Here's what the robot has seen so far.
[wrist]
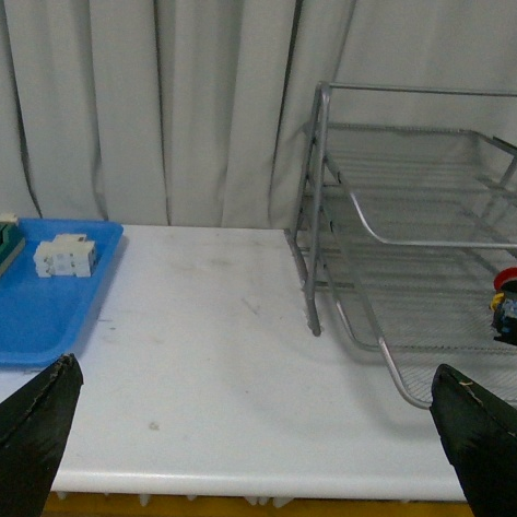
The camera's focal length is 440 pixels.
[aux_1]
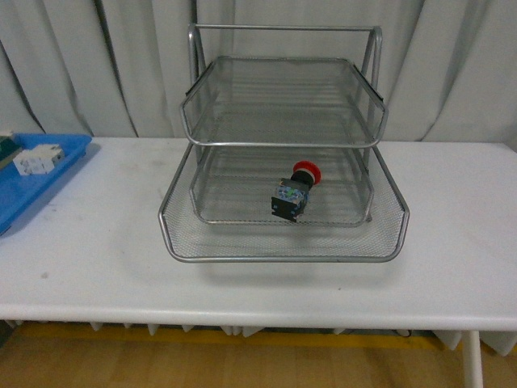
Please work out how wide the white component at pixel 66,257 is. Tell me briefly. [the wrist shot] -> It's about 0.086 m across.
